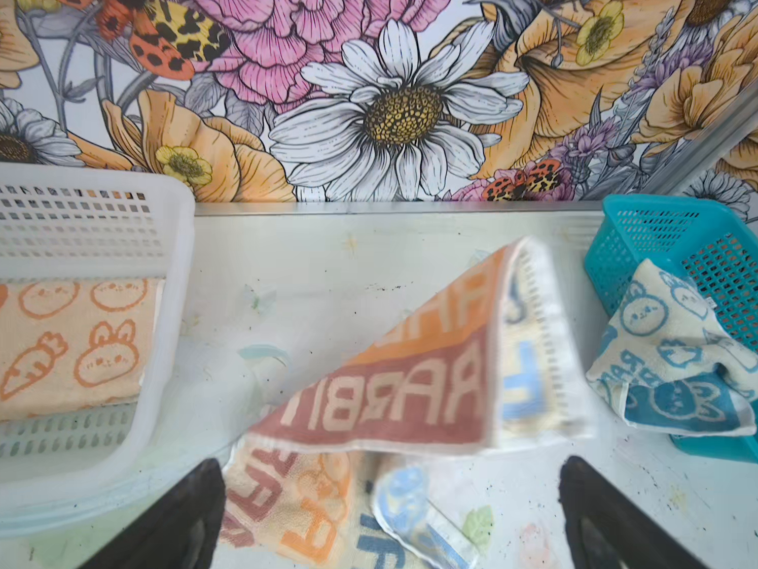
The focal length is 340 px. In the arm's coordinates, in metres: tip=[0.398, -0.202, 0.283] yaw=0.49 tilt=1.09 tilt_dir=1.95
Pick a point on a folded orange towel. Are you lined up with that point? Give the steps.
Folded orange towel: pixel (34, 345)
Where the gripper would land if lowered straight down: (329, 523)
Gap right in the picture ≈ -0.283 m
Gap up in the picture ≈ 0.130 m
Picture right, in the arm's axes = (cos(yaw), sin(yaw)) = (cos(0.49), sin(0.49)) = (0.882, 0.471)
Picture up, in the arm's axes = (-sin(yaw), cos(yaw)) = (-0.471, 0.882)
Move = gap right * picture right + gap up * picture up = -0.283 * (0.882, 0.471) + 0.130 * (-0.471, 0.882) = (-0.311, -0.019) m
Target = tip + move = (0.398, -0.202) + (-0.311, -0.019) = (0.087, -0.221) m
Length of the move = sqrt((-0.311)^2 + (-0.019)^2) = 0.312 m
Lined up (within 0.02 m)? 0.312 >= 0.02, so no
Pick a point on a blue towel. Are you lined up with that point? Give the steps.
Blue towel: pixel (673, 356)
Where the gripper would land if lowered straight down: (329, 523)
Gap right in the picture ≈ 0.326 m
Gap up in the picture ≈ 0.129 m
Picture right, in the arm's axes = (cos(yaw), sin(yaw)) = (cos(0.49), sin(0.49)) = (0.882, 0.471)
Picture up, in the arm's axes = (-sin(yaw), cos(yaw)) = (-0.471, 0.882)
Move = gap right * picture right + gap up * picture up = 0.326 * (0.882, 0.471) + 0.129 * (-0.471, 0.882) = (0.227, 0.267) m
Target = tip + move = (0.398, -0.202) + (0.227, 0.267) = (0.625, 0.065) m
Length of the move = sqrt(0.227^2 + 0.267^2) = 0.350 m
Lined up (within 0.02 m)? 0.350 >= 0.02, so no
